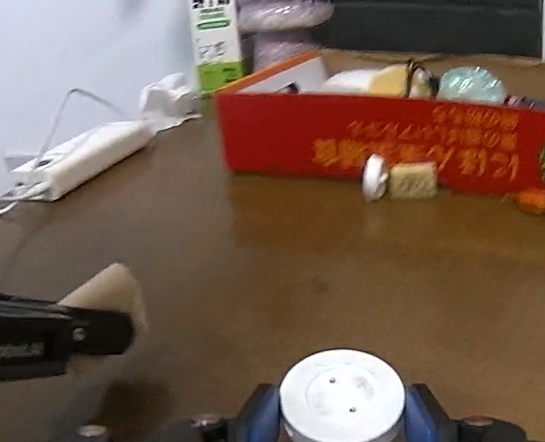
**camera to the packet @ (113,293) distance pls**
22.1 cm or so.

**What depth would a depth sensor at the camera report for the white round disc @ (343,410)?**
The camera is 13.2 cm from the white round disc @ (343,410).

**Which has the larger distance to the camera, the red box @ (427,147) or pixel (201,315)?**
My answer is the red box @ (427,147).

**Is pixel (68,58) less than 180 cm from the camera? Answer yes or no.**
yes

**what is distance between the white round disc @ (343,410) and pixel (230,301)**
I'd say 15.6 cm.

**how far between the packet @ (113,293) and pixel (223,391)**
Approximately 6.4 cm.

